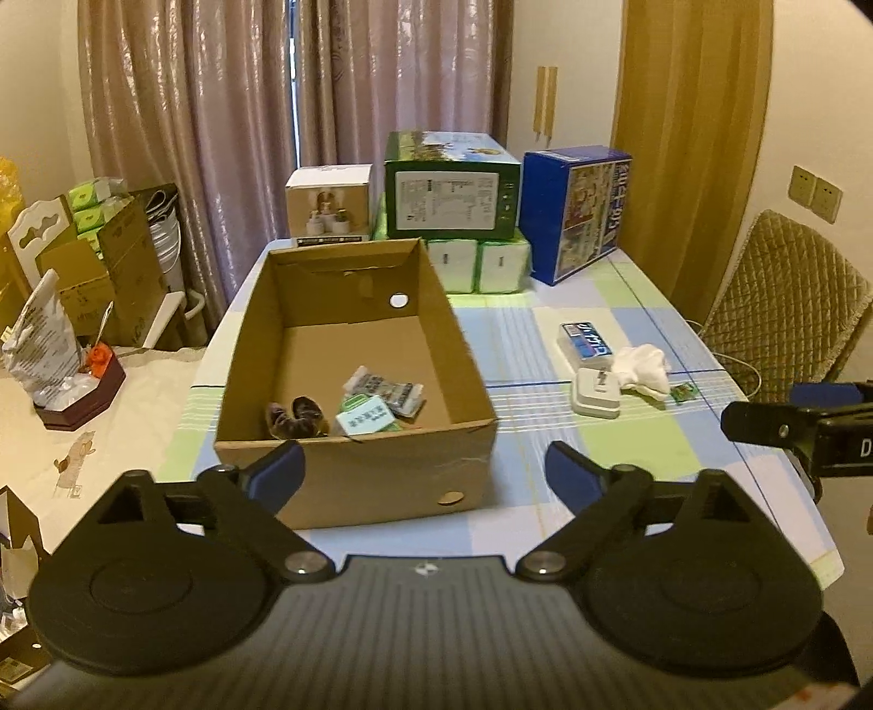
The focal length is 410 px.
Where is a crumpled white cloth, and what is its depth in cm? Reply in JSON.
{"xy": [644, 369], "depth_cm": 46.7}
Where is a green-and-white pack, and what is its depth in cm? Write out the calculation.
Location: (366, 418)
Edge pixels: (337, 417), (389, 411)
Size in pixels = √((389 − 337)² + (417 − 411)²) = 52 px
Actual size ≈ 4.1 cm
Depth = focal length × actual size / size in pixels = 410 × 4.1 / 52 = 32.3 cm
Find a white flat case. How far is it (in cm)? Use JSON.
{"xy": [595, 391], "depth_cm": 46.2}
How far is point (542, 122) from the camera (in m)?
1.04
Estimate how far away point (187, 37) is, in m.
1.02
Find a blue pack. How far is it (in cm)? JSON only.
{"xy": [587, 342], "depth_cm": 52.7}
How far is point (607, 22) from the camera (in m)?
0.61
